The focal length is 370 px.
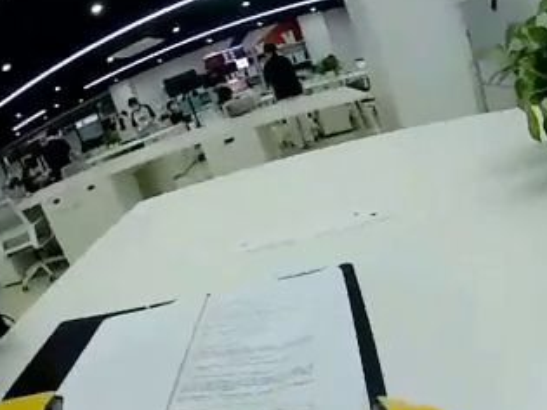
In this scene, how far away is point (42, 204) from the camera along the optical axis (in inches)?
102.36

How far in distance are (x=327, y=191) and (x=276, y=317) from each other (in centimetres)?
41.4

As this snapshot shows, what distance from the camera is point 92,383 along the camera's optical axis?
0.359m

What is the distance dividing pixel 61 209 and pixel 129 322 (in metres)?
2.590

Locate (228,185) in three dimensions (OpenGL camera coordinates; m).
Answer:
(-0.131, 0.059, -1.073)

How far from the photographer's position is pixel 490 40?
262.8cm

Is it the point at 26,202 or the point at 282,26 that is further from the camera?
the point at 282,26

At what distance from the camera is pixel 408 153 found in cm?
86.7

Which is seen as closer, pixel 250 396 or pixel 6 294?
pixel 250 396

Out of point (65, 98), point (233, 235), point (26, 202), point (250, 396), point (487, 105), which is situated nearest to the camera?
point (250, 396)

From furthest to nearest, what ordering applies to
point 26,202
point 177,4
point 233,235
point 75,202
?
point 177,4 > point 26,202 > point 75,202 > point 233,235

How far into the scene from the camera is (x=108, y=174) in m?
2.565

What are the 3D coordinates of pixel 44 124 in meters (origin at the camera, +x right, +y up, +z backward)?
(-3.716, 1.462, -5.140)

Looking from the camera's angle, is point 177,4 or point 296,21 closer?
point 177,4

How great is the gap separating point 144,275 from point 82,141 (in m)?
5.539

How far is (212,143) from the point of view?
247.9 cm

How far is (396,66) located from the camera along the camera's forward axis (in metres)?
2.534

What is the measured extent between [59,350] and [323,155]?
0.849m

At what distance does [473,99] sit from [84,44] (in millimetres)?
5080

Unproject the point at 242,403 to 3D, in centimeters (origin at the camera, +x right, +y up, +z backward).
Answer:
(-2.2, -17.2, -28.5)

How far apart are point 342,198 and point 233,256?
0.807 feet

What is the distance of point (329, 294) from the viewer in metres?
0.414

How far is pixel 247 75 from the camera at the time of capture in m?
5.126
